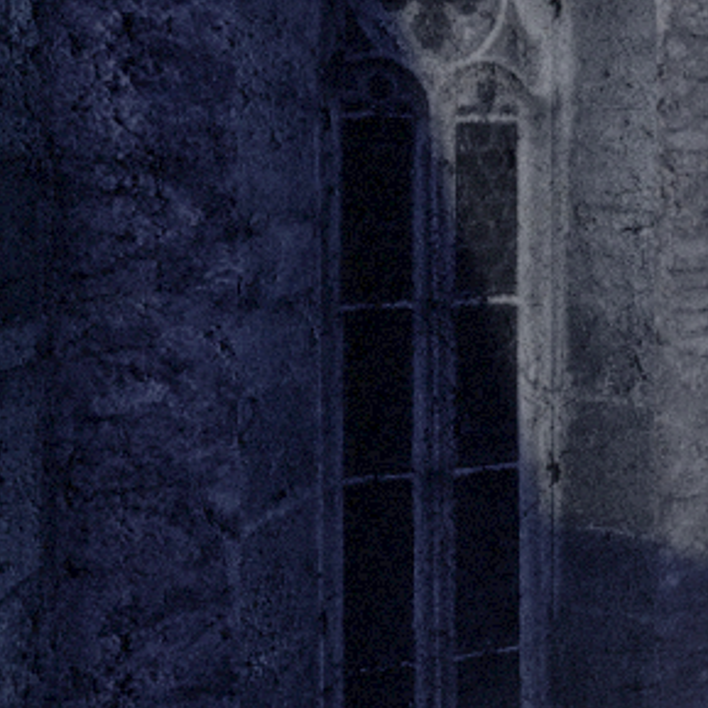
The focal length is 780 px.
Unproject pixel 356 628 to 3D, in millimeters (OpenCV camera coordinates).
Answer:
(35, 889, 2830)

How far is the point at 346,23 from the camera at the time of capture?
2.41 m

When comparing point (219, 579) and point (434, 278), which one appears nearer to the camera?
point (219, 579)

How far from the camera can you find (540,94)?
2535mm

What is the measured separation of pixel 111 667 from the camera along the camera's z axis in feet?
7.68

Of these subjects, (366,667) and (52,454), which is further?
(366,667)

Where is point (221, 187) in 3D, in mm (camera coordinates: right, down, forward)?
(-344, -459, 2140)

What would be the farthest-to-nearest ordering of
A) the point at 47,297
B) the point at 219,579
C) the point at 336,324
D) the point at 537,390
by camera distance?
the point at 537,390
the point at 336,324
the point at 219,579
the point at 47,297

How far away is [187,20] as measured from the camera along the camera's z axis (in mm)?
2033

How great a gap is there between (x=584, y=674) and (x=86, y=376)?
6.53 ft

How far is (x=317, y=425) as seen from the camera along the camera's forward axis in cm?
257

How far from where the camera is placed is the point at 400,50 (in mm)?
2449

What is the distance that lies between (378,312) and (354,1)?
1.01 m

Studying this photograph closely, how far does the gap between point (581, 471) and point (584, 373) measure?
1.14ft

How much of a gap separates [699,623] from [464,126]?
1935 mm

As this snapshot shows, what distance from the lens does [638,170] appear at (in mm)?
2446

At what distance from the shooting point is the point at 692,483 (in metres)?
2.69

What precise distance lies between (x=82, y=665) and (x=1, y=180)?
1.27 m

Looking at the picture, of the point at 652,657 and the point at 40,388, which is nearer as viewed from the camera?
the point at 40,388

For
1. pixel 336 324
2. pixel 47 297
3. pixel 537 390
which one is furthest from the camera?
pixel 537 390

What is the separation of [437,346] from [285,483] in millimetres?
647

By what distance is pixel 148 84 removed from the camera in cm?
205

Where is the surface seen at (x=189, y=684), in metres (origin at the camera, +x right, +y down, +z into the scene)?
(-0.42, 0.87, 2.40)
